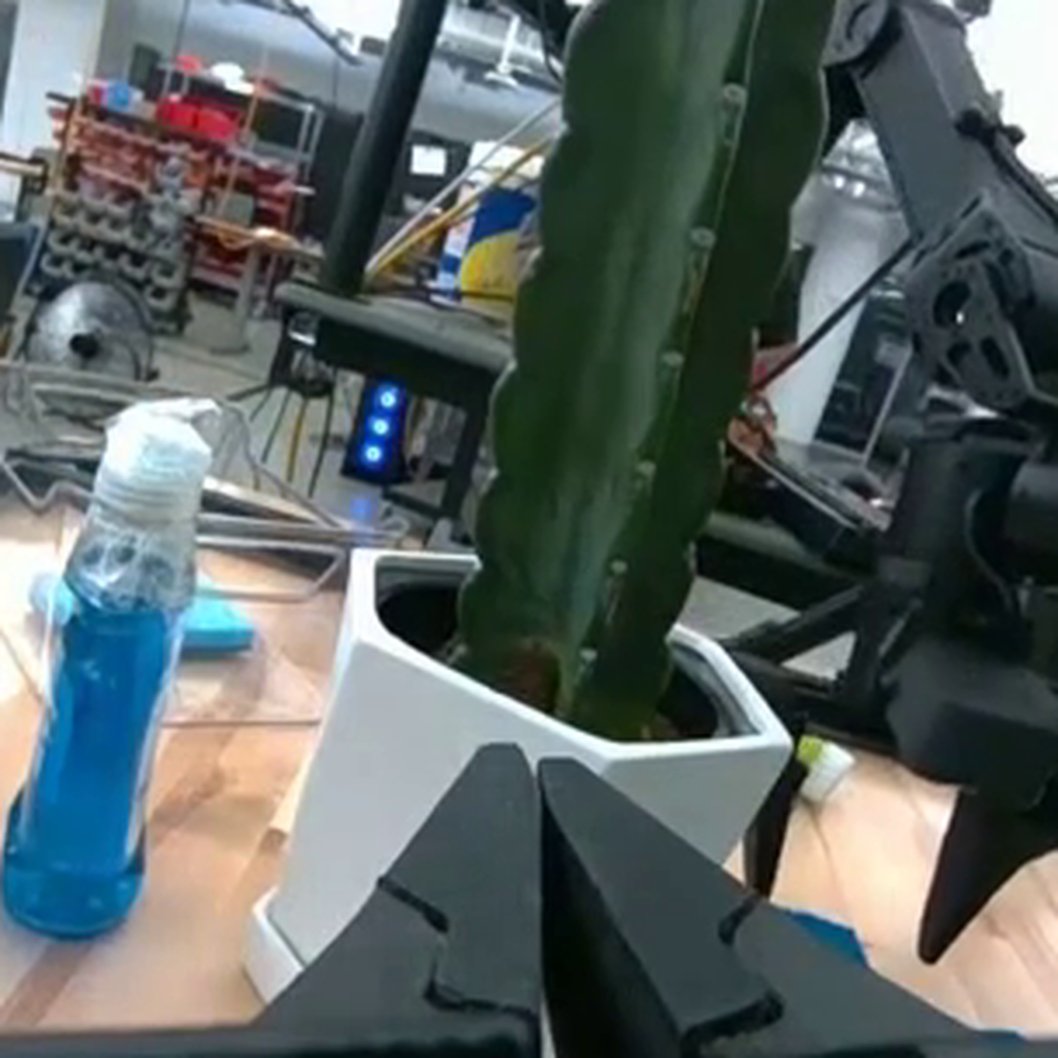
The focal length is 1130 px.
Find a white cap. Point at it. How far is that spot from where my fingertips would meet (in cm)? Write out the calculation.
Where the fingertips would meet: at (547, 804), depth: about 11.0 cm
White cap: at (150, 470), depth: about 32.2 cm
Ahead = object depth - fingertip depth = 32.2 - 11.0 = 21.2 cm
Right of the fingertips: about -9.4 cm
Down from the fingertips: about -5.8 cm
Distance = sqrt(ahead^2 + right^2 + down^2) = sqrt(21.2^2 + (-9.4)^2 + (-5.8)^2) = 23.9 cm
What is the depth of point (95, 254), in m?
4.050
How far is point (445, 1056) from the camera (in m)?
0.036
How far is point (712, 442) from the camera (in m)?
0.293
